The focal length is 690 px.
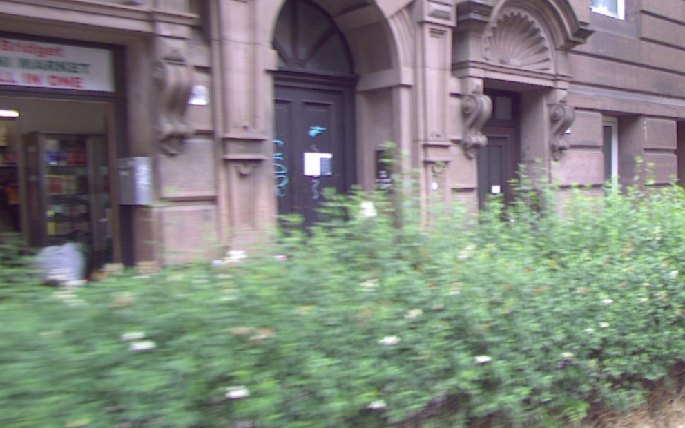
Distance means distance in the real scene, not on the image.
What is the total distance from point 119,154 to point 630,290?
12.8 ft

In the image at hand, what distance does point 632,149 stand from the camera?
30.8 feet

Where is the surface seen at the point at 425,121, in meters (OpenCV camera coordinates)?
(0.82, -0.87, 6.65)

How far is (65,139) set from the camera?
22.8ft

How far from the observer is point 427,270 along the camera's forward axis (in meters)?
2.74

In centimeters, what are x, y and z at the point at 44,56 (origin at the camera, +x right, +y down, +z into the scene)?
(-207, -106, 520)

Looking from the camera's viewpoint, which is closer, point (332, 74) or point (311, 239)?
point (311, 239)

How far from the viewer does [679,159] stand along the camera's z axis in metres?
10.9

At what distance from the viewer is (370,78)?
7.00 metres

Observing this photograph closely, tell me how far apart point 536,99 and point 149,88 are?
464 centimetres

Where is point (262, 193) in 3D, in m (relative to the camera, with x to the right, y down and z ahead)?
(-0.62, -0.15, 5.66)

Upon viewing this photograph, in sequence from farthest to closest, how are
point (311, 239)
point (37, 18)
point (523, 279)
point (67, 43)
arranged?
point (67, 43)
point (37, 18)
point (523, 279)
point (311, 239)

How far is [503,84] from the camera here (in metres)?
7.83

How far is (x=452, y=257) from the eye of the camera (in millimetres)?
2886

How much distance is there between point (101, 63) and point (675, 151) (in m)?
9.20

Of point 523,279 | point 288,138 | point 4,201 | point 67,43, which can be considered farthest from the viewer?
point 4,201

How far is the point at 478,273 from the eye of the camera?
9.51ft

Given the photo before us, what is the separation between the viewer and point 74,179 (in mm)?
6735

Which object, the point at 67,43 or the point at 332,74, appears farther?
the point at 332,74

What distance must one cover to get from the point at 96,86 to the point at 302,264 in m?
3.45

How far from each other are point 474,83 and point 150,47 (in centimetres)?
324

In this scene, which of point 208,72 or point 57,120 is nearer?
point 208,72

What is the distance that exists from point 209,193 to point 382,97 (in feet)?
7.50
